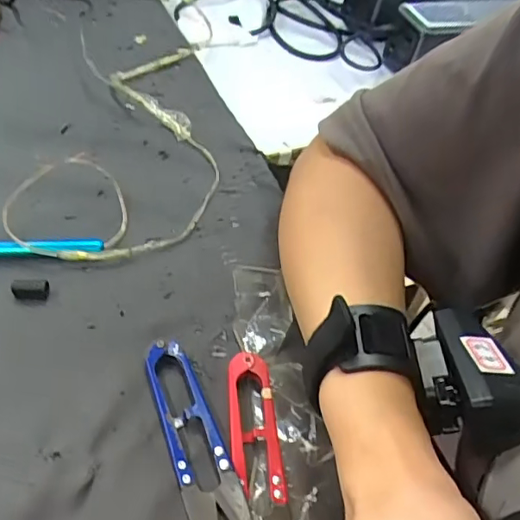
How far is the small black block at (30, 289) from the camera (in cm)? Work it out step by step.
Edge pixels: (10, 290), (50, 290)
Real size ≈ 2.2 cm
Apparent size = 50 - 10 = 40 px
Focal length ≈ 530 px
Depth = focal length · real size / apparent size = 530 · 2.2 / 40 = 29.1 cm
